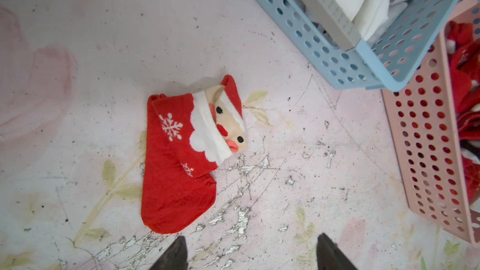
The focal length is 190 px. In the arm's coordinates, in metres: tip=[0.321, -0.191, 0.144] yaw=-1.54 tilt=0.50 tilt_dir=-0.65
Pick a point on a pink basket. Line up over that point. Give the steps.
Pink basket: pixel (420, 108)
Going straight down, the gripper lands at: (216, 177)
Gap right in the image ≈ 0.250 m
Gap up in the image ≈ 0.075 m
Image right, in the arm's axes = (cos(yaw), sin(yaw)) = (cos(-1.54), sin(-1.54)) = (0.031, -1.000)
Image up, in the arm's axes = (-sin(yaw), cos(yaw)) = (1.000, 0.031)
Move = gap right × image right + gap up × image up = 0.250 × (0.031, -1.000) + 0.075 × (1.000, 0.031) = (0.083, -0.248) m
Target = tip + move = (0.321, -0.191) + (0.083, -0.248) = (0.404, -0.439) m
Distance to move = √(0.083² + (-0.248)²) = 0.262 m
Lined up to begin with (within 0.02 m)? 0.262 ≥ 0.02, so no
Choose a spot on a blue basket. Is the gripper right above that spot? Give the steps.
Blue basket: pixel (357, 67)
Going straight down, the gripper lands at: (216, 177)
Gap right in the image ≈ 0.129 m
Gap up in the image ≈ 0.110 m
Image right, in the arm's axes = (cos(yaw), sin(yaw)) = (cos(-1.54), sin(-1.54)) = (0.031, -1.000)
Image up, in the arm's axes = (-sin(yaw), cos(yaw)) = (1.000, 0.031)
Move = gap right × image right + gap up × image up = 0.129 × (0.031, -1.000) + 0.110 × (1.000, 0.031) = (0.114, -0.126) m
Target = tip + move = (0.321, -0.191) + (0.114, -0.126) = (0.435, -0.317) m
Distance to move = √(0.114² + (-0.126)²) = 0.170 m
Lined up (within 0.02 m)? 0.170 ≥ 0.02, so no
